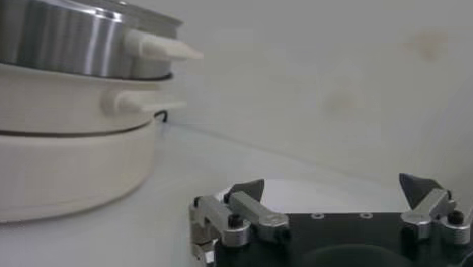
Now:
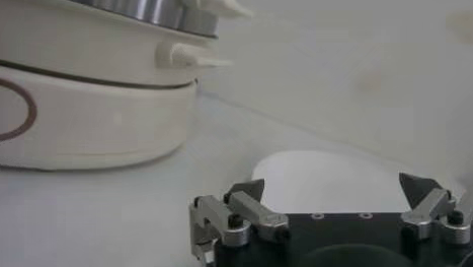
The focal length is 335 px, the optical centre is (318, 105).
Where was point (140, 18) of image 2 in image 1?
[87, 73]
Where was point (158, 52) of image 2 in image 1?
[105, 102]
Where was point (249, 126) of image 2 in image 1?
[219, 155]
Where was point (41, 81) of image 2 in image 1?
out of view
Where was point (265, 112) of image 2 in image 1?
[237, 138]
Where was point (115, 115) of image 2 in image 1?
[68, 164]
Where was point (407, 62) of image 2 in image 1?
[372, 83]
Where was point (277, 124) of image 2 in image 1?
[248, 150]
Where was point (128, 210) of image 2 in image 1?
[79, 256]
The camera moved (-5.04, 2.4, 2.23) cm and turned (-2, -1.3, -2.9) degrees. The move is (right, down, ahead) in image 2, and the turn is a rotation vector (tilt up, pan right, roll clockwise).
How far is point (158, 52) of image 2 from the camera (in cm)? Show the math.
In image 1: (105, 102)
Lens distortion: small
Corrected for the turn = (105, 102) rotated by (2, 1.3, 2.9) degrees = (116, 80)
Shift in x = 116 - 158 = -42 px
Pixels from centre = 116 - 318 = -202 px
Depth = (focal length * move right - pixels from centre * move ahead) / shift = (335 * (-5.04) - (-202) * 2.23) / (-42) = (-1688.4 - (-450.46)) / (-42) = -1237.94 / (-42) = 29.5 cm
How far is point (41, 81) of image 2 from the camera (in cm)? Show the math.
In image 1: out of view, so can't triangulate
Depth by eye ≈ 25.5 cm
